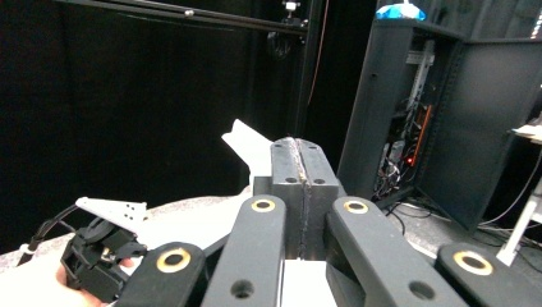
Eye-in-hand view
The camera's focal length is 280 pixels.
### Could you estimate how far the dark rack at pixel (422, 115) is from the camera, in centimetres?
180.9 centimetres, roughly.

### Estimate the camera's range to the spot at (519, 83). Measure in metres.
Approximately 1.247 metres.

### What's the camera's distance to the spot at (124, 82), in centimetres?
111.9 centimetres or so.

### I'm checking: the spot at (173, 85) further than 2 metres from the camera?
No

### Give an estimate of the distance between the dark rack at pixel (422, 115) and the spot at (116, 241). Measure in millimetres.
Just about 1932 millimetres.

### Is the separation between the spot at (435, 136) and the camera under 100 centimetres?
No

